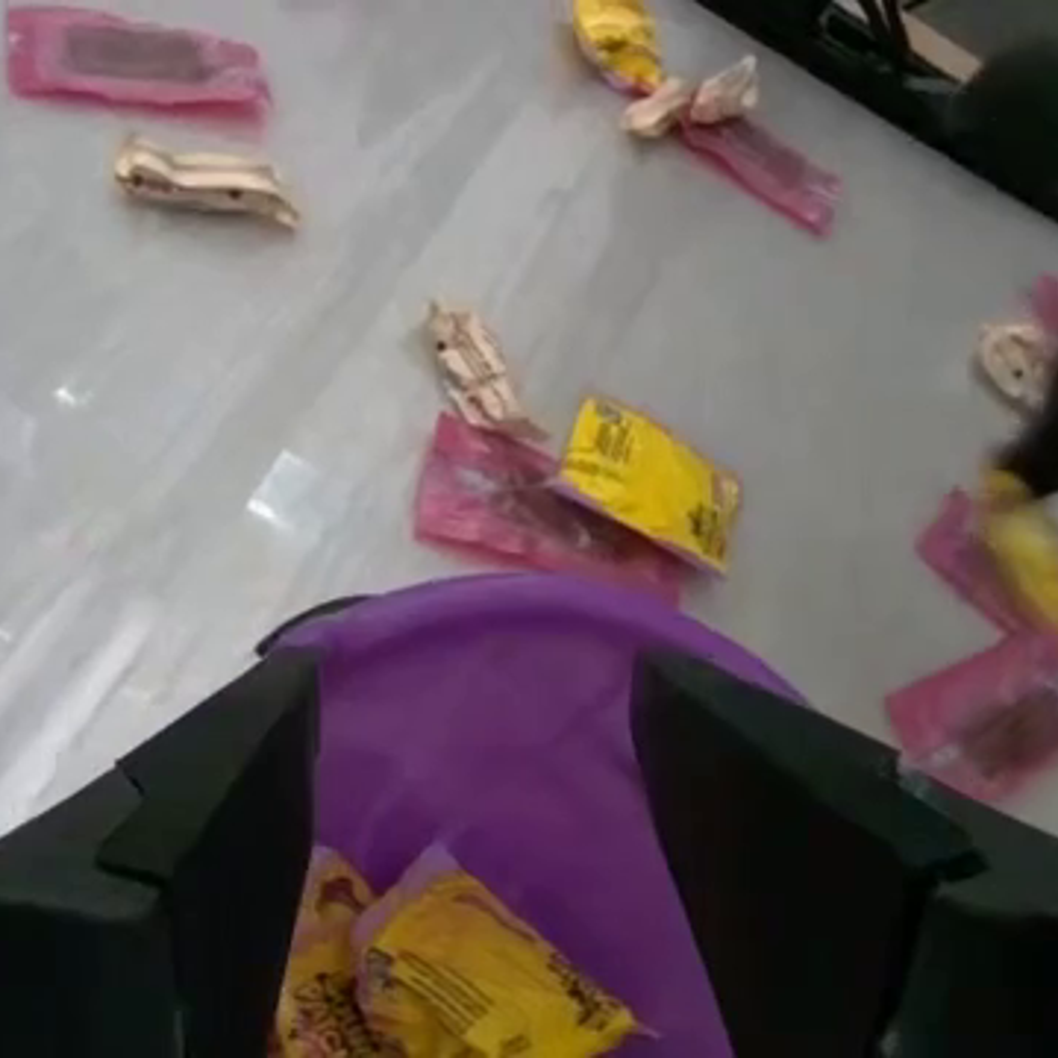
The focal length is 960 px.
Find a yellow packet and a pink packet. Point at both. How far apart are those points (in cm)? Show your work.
Yellow packet: pixel (636, 474), depth ≈ 38.8 cm
Pink packet: pixel (492, 512), depth ≈ 36.5 cm
Difference in the image plane ≈ 6.3 cm
Depth difference = 38.8 − 36.5 = 2.3 cm
Total distance = √(difference in the image plane² + depth difference²) = √(6.3² + 2.3²) = 6.7 cm
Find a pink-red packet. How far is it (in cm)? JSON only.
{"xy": [1009, 709], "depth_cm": 40.7}
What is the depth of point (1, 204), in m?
0.363
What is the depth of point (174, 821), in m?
0.067
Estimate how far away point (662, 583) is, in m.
0.378
